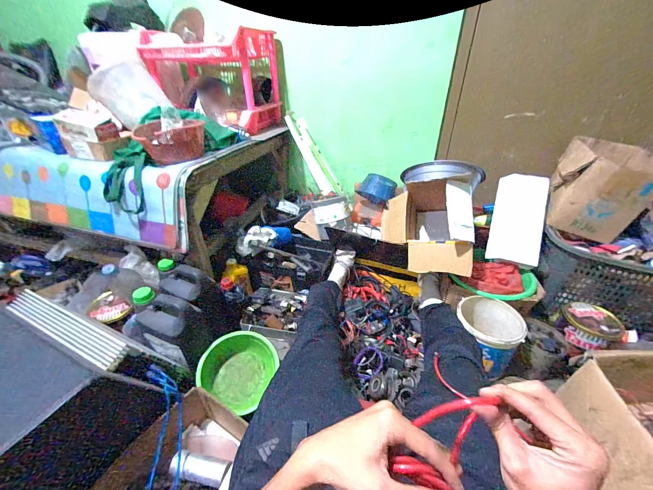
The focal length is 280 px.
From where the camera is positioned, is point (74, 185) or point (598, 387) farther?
point (74, 185)

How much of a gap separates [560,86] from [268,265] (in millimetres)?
1273

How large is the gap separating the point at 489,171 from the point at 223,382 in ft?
4.362

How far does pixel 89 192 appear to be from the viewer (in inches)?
33.68

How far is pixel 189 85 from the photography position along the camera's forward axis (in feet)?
3.941

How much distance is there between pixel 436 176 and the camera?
1040 millimetres

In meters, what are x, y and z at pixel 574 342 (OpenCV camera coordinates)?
(0.792, 0.310, 0.880)

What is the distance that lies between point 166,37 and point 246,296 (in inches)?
38.88

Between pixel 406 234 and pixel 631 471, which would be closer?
pixel 631 471

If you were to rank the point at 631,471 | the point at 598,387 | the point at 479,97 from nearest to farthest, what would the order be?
1. the point at 631,471
2. the point at 598,387
3. the point at 479,97

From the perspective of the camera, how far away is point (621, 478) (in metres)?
0.535

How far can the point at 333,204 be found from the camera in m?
1.116

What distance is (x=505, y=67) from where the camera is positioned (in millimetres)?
1052

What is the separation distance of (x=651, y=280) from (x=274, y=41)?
1566 mm

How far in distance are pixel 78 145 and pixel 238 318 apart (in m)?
0.734

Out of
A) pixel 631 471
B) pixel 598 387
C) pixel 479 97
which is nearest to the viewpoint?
pixel 631 471

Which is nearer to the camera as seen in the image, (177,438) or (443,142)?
(177,438)

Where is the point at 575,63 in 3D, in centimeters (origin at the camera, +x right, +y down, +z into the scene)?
(87.4, -63.8, 96.9)

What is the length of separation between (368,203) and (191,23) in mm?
1004

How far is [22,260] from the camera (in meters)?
1.150

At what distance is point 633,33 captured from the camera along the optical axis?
0.894 m

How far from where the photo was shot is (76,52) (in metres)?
1.048

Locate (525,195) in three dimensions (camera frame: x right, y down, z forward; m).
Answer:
(0.739, -0.185, 1.022)
